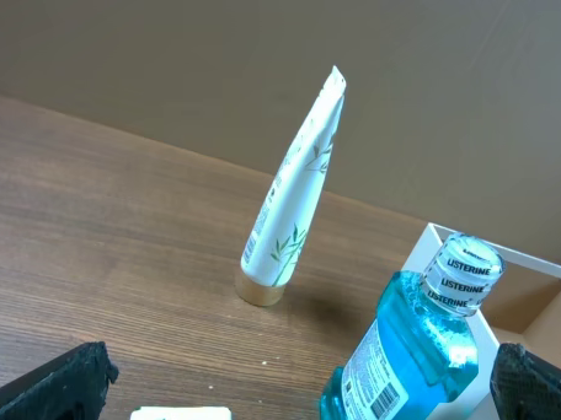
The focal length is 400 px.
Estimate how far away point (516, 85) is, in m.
0.572
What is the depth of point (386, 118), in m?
0.590
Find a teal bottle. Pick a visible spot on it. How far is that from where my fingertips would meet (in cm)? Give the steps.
Where the fingertips would meet: pixel (298, 363), depth ≈ 9.5 cm
Teal bottle: pixel (412, 367), depth ≈ 20.6 cm
Forward = object depth - fingertip depth = 20.6 - 9.5 = 11.1 cm
Right of the fingertips ≈ 5.8 cm
Down from the fingertips ≈ 4.2 cm
Straight-line distance = √(forward² + right² + down²) = √(11.1² + 5.8² + 4.2²) = 13.2 cm
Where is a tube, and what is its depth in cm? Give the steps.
Position in the image: (274, 243)
Opposite edges: (250, 303), (343, 79)
Size in the image = √((343 - 250)² + (303 - 79)²) = 243 px
True size ≈ 20.7 cm
Distance from the camera = focal length × true size / size in the image = 400 × 20.7 / 243 = 34.1 cm
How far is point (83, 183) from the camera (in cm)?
43.5
